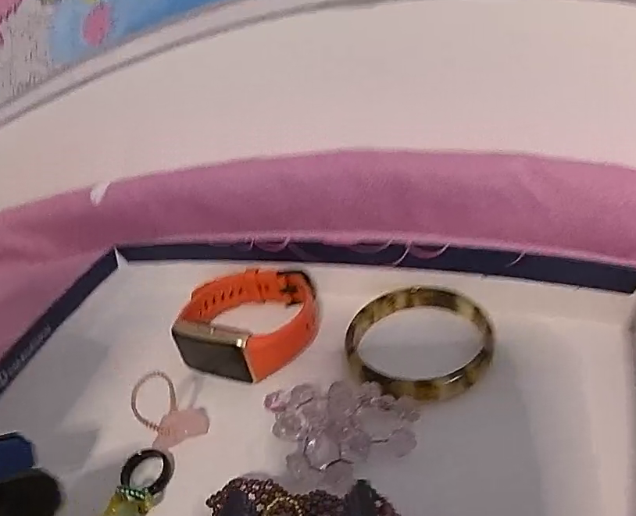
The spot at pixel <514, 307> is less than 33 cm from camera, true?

Yes.

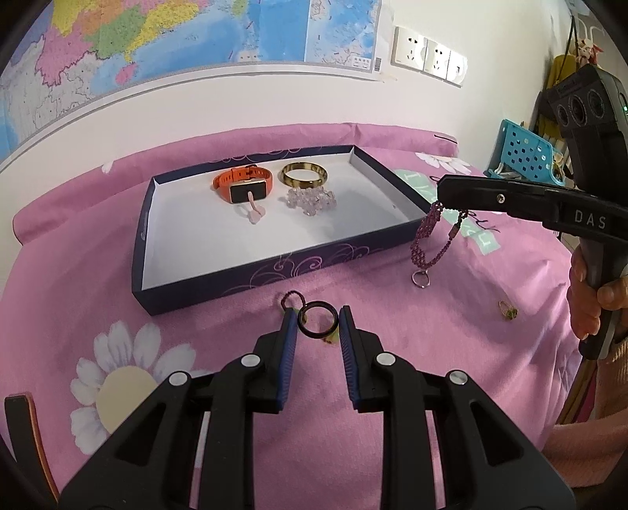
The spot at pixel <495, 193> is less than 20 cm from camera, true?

Yes.

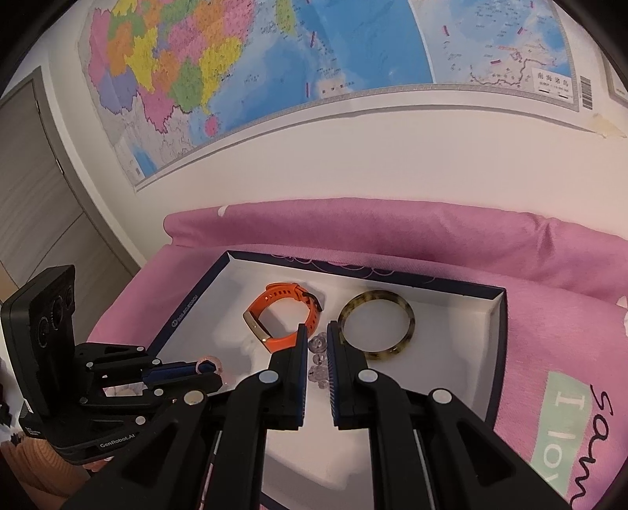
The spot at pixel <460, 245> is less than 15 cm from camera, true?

No.

